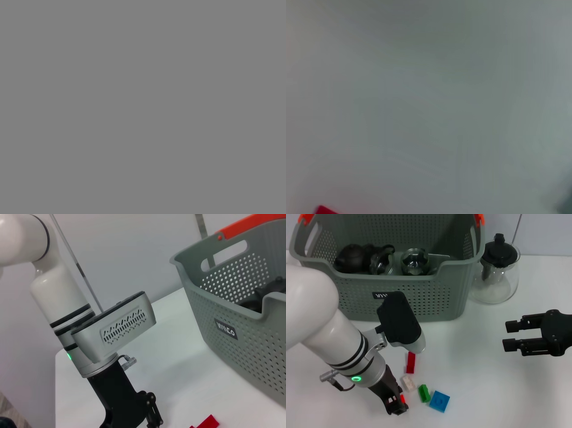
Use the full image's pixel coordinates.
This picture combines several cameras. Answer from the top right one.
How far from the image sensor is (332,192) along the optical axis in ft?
0.635

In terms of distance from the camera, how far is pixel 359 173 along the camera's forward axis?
0.645ft

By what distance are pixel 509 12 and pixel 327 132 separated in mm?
92

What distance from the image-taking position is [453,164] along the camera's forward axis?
0.200 m

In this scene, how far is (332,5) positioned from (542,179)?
0.366 feet

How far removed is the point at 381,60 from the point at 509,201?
0.076m

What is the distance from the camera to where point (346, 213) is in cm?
19.1

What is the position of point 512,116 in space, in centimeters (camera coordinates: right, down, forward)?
(3.3, 0.4, 20.8)

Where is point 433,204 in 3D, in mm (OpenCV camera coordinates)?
(2, 37, 194)

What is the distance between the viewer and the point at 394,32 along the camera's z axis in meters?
0.217

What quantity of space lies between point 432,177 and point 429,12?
71 millimetres

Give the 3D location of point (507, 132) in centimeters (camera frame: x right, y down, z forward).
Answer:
(3.1, 1.0, 20.5)

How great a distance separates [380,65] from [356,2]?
0.030 m

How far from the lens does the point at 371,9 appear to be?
0.720 feet

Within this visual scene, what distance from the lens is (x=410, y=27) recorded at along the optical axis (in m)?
0.218

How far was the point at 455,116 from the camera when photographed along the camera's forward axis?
8.12 inches

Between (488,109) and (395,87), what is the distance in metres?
0.038

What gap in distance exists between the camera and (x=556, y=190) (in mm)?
199
